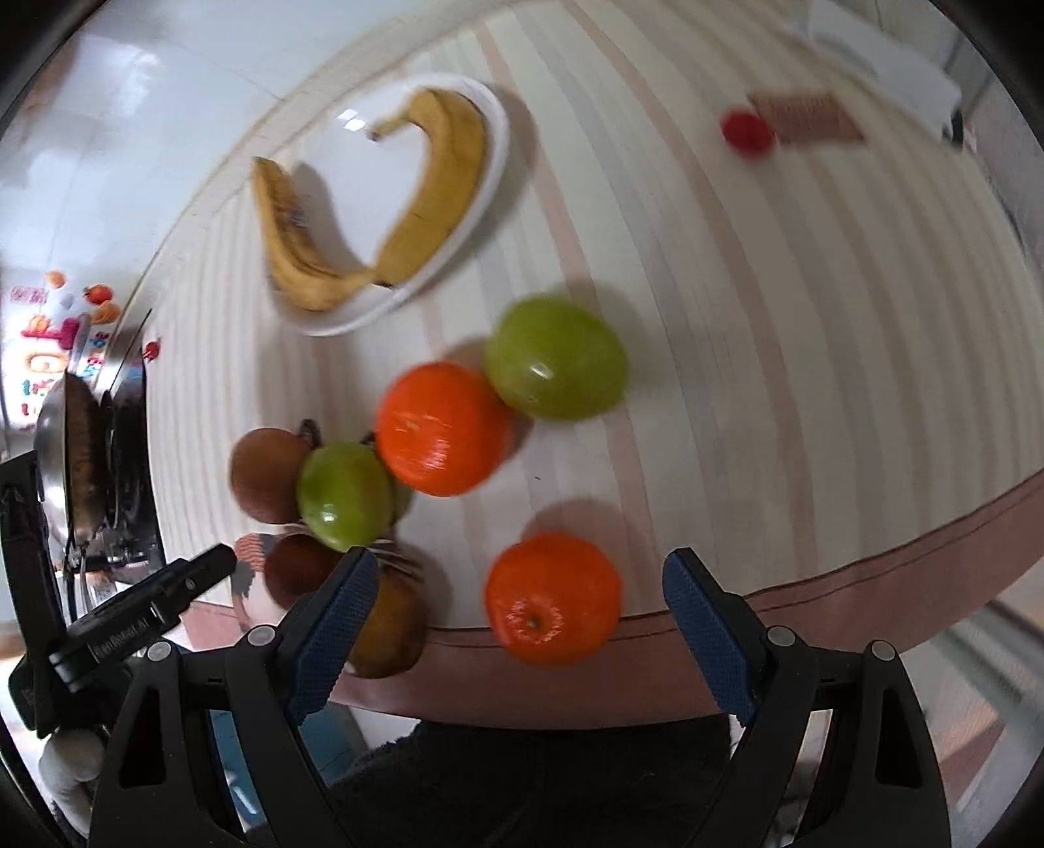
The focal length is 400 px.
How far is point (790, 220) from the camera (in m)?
0.156
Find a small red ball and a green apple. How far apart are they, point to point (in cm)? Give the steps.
Small red ball: at (748, 134), depth: about 14.3 cm
Green apple: at (556, 360), depth: about 15.9 cm
Difference across the image: about 17.4 cm
Depth difference = 15.9 - 14.3 = 1.6 cm
Distance = sqrt(difference across the image^2 + depth difference^2) = sqrt(17.4^2 + 1.6^2) = 17.5 cm
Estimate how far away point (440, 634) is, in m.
0.235
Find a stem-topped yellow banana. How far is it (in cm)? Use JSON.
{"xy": [455, 128], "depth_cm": 18.2}
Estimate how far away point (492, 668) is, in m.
0.223
